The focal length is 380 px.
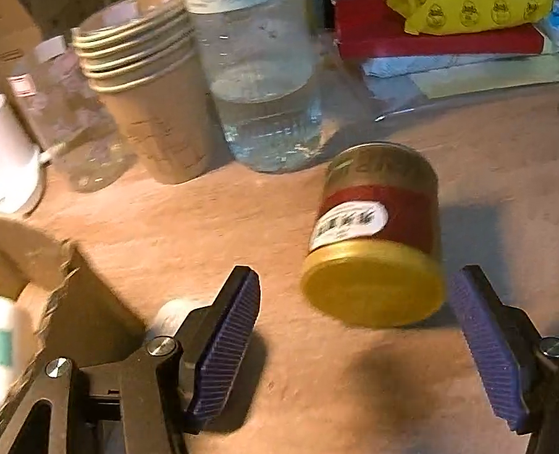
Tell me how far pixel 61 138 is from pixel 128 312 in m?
0.133

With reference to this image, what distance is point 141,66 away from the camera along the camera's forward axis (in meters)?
0.176

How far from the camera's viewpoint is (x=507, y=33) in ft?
0.783

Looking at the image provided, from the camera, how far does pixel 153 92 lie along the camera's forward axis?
0.192 metres

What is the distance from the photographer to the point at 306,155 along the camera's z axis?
23.4cm

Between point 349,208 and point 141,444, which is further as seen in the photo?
point 349,208

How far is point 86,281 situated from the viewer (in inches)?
5.38

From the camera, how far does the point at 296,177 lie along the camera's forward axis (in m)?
0.232

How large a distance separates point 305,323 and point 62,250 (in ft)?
0.355

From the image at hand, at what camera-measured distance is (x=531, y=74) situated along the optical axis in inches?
9.58

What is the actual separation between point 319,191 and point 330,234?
9.1cm

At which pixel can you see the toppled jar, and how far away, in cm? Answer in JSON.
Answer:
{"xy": [375, 237], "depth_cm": 12.4}

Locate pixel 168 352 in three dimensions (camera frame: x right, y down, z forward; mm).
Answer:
(-26, 28, 81)

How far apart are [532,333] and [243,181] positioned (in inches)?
7.58

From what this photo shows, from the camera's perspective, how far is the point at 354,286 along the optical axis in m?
0.132

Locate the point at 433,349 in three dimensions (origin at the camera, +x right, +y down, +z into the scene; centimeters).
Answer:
(6.3, 5.5, 14.8)

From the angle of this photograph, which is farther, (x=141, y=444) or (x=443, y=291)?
(x=443, y=291)

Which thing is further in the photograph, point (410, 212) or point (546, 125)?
point (546, 125)
